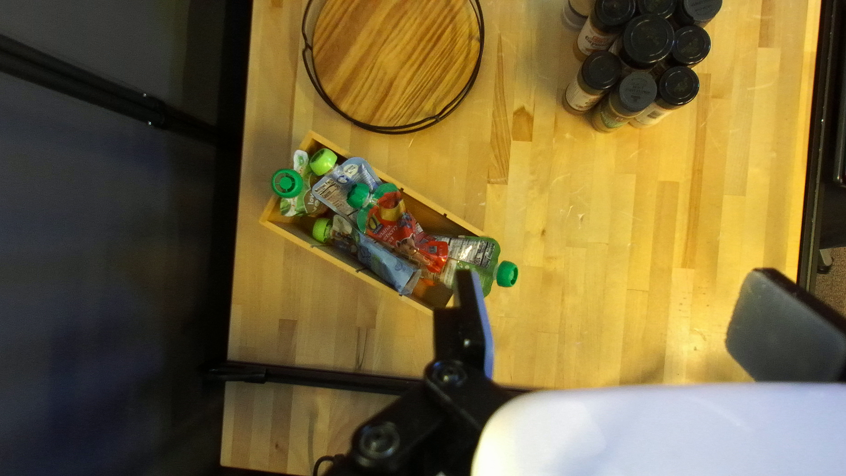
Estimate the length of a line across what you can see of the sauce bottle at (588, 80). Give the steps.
Real span ≈ 3.9 cm
Opposite edges: (578, 71), (604, 94)
Apparent span = √((604 - 578)² + (94 - 71)²) = 35 px
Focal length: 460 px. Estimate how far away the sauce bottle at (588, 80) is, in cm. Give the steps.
Depth = focal length × real span / apparent span = 460 × 3.9 / 35 = 51.3 cm
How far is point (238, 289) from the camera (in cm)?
67.9
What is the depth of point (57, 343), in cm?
56.7
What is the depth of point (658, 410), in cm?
7.6
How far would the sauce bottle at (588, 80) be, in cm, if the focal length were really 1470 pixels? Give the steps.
Depth = focal length × real span / apparent span = 1470 × 3.9 / 35 = 163.8 cm
